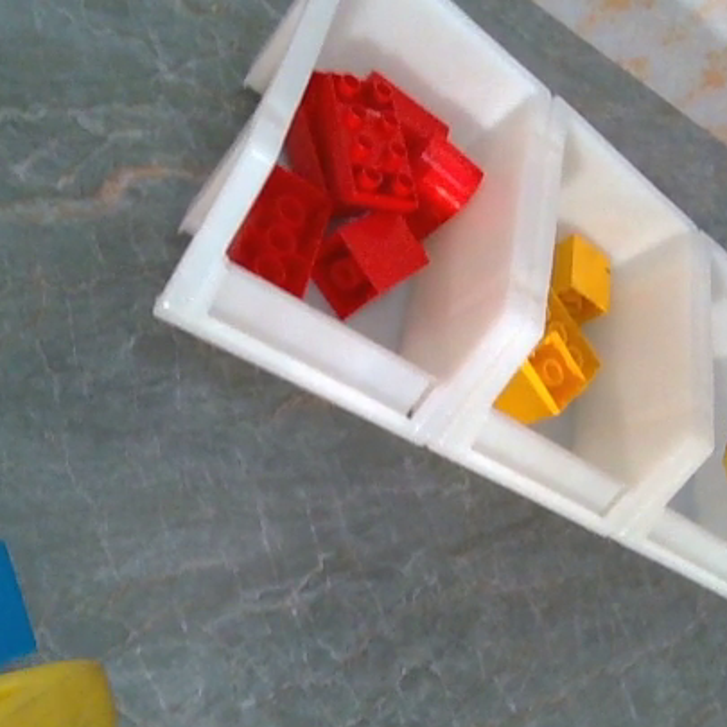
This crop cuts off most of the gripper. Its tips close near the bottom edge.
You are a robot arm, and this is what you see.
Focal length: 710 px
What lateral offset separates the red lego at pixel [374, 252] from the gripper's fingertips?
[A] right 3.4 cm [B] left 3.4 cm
[B]
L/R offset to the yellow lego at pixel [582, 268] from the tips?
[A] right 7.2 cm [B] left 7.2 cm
[A]
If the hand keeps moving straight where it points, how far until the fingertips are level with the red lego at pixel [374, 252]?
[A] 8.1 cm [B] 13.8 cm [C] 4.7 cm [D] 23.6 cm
[D]
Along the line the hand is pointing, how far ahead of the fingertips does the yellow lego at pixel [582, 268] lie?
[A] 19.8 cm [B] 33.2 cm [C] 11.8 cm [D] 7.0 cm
[B]
